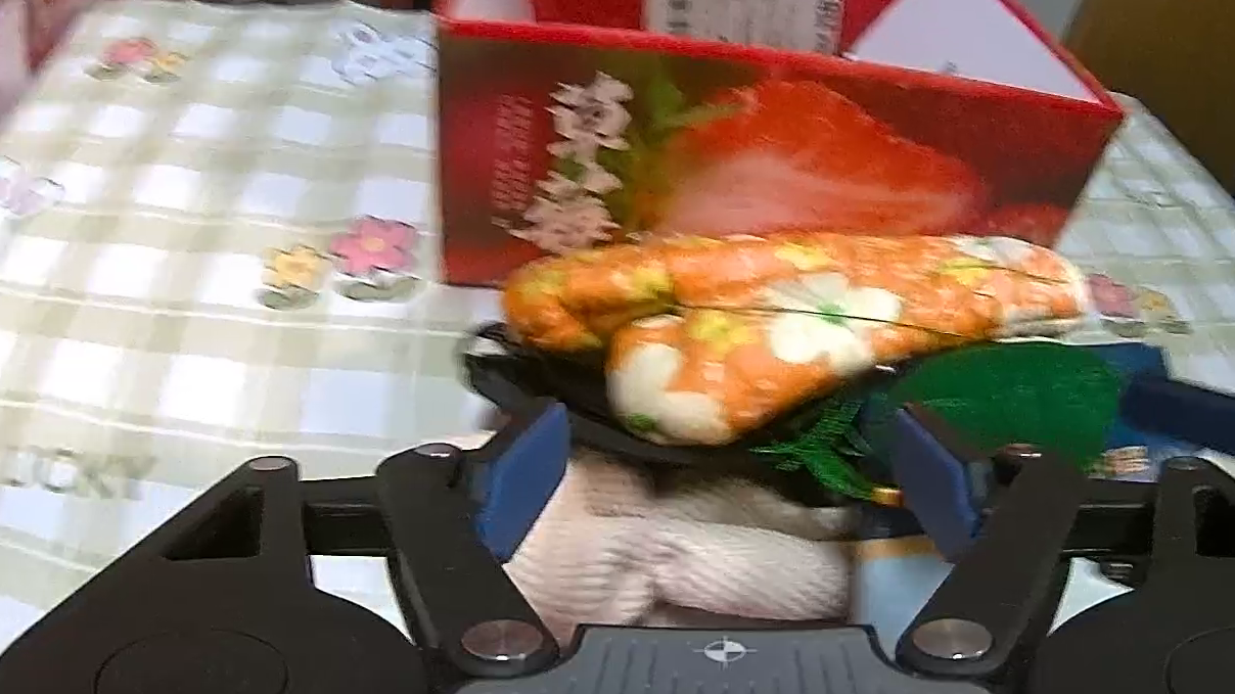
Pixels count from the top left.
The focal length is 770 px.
<question>The strawberry box near column 657, row 60 is how far from the cloth near column 720, row 333, in meters? Leave out the unit.</question>
<answer>0.11</answer>
<question>Measure the cloth near column 720, row 333 for me, longest side. Answer in meters. Leave out the unit.</question>
<answer>0.18</answer>
